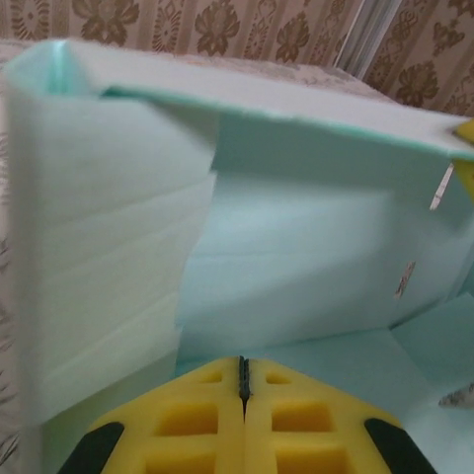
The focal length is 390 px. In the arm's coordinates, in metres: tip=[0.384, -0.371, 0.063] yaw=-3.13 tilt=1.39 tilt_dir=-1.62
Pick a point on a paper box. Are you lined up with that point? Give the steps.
Paper box: pixel (308, 257)
Going straight down, the gripper lands at: (201, 455)
Gap right in the image ≈ 0.026 m
Gap up in the image ≈ 0.055 m
Image right, in the arm's axes = (cos(yaw), sin(yaw)) = (cos(-3.13), sin(-3.13)) = (-1.000, -0.012)
Image up, in the arm's axes = (-sin(yaw), cos(yaw)) = (0.012, -1.000)
Move = gap right * image right + gap up * image up = 0.026 * (-1.000, -0.012) + 0.055 * (0.012, -1.000) = (-0.025, -0.055) m
Target = tip + move = (0.384, -0.371) + (-0.025, -0.055) = (0.359, -0.426) m
Distance to move = sqrt((-0.025)^2 + (-0.055)^2) = 0.060 m
Lined up (within 0.02 m)? 0.060 >= 0.02, so no
